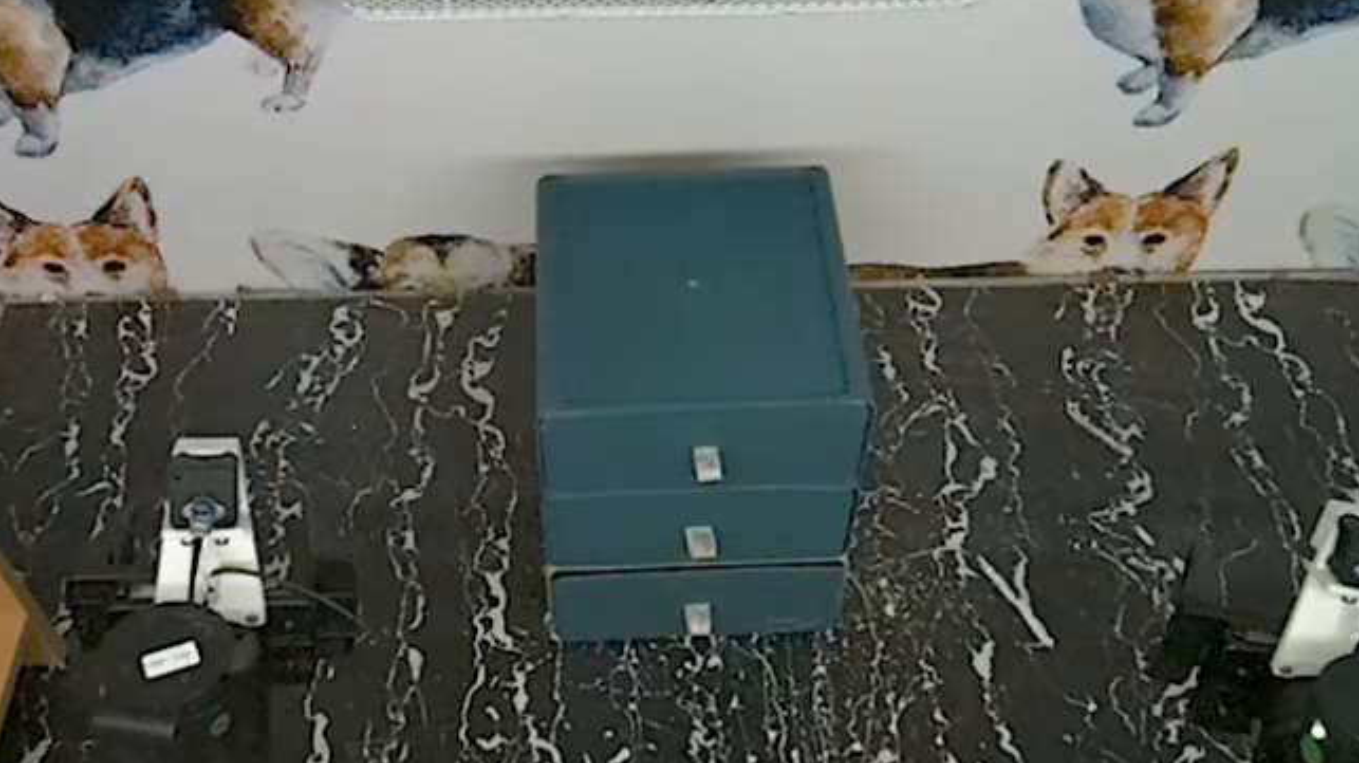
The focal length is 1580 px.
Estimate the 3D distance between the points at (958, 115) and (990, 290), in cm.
15.5
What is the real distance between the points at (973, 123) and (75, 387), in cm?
69.9
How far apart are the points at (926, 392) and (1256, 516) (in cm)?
24.6
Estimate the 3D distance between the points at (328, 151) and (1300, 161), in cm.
73.3
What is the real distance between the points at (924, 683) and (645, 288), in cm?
31.9
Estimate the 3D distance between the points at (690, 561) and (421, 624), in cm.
20.6
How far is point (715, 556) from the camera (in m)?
0.944
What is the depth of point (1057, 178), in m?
1.216
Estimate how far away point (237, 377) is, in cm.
119.8
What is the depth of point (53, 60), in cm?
110.6
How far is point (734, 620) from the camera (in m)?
1.012
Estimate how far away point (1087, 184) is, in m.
1.223
